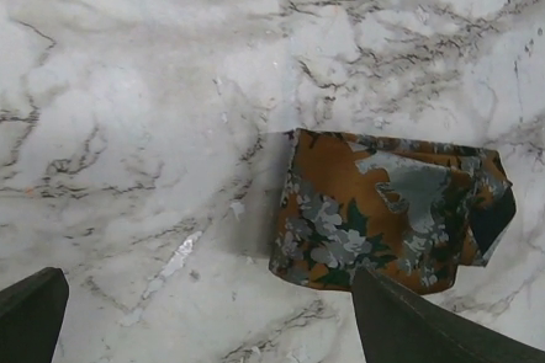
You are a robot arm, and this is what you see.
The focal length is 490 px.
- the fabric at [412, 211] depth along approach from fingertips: 5.6 cm.
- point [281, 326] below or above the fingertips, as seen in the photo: Below.
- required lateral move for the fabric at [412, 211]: Right.
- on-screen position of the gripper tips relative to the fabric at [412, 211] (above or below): Below.
